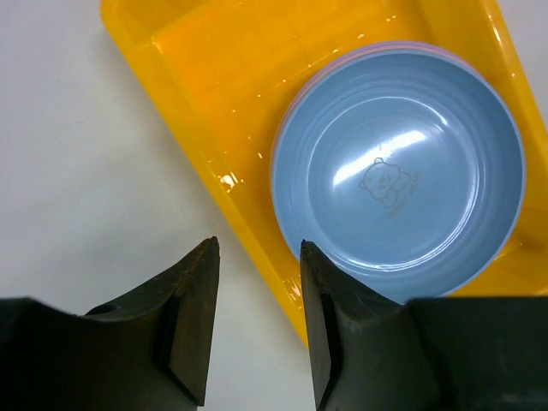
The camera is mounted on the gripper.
Subtracting the depth of the surface at (401,84) from that of the surface at (49,212) gives 4 cm.
Subtracting the depth of the surface at (401,49) from that of the surface at (485,194) gives 4 cm.
The actual distance between the surface at (401,84) and the surface at (485,194) is close to 12 cm.
The 3D distance between the surface at (401,49) and the surface at (49,212) comes to 33 cm.
In camera coordinates, the surface at (480,247) has a depth of 27 cm.
